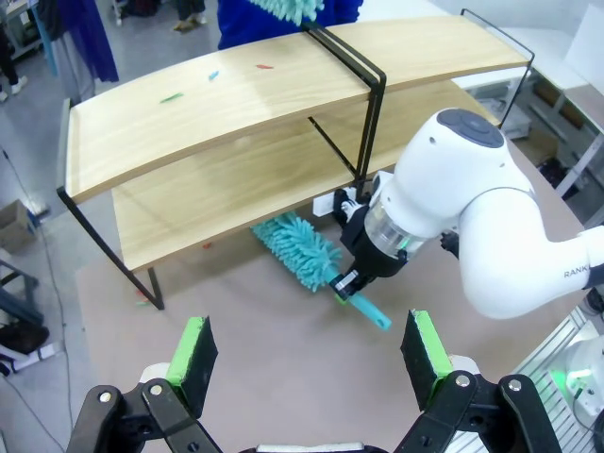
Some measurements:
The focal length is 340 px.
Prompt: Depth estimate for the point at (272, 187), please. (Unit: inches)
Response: 22.2 inches.

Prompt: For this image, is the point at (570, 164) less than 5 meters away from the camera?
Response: yes

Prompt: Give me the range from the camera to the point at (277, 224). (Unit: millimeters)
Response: Estimated at 619 millimeters.

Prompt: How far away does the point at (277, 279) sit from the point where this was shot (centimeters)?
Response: The camera is 65.0 centimeters from the point at (277, 279).

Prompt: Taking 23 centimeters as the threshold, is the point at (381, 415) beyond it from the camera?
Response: yes

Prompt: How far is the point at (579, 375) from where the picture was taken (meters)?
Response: Maybe 0.609 meters.

